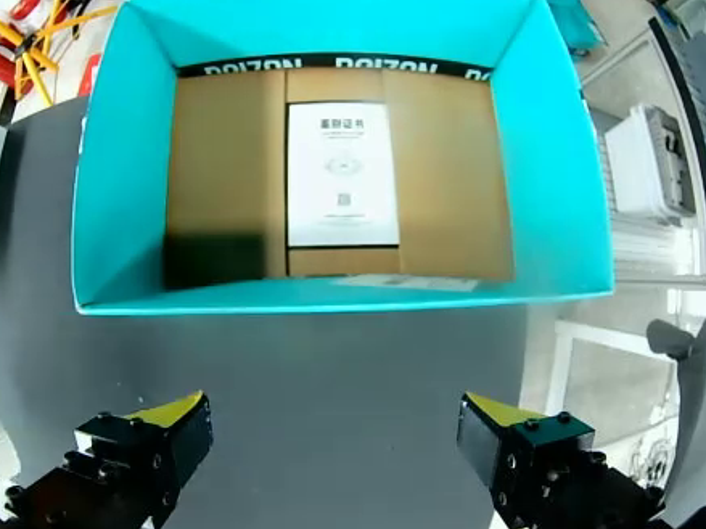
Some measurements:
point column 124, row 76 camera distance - 22.4 cm
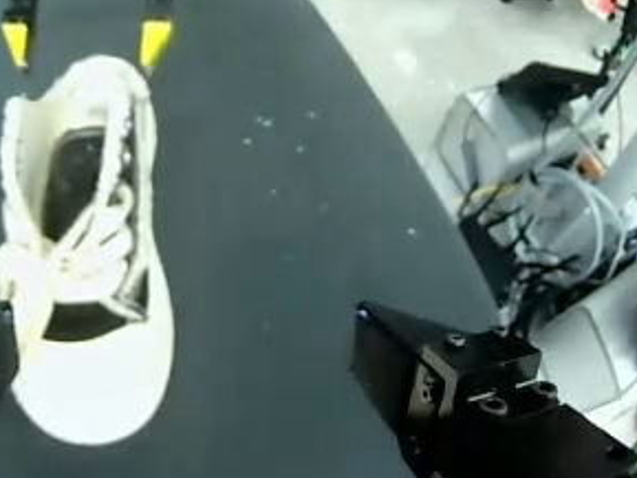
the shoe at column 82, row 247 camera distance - 19.6 cm
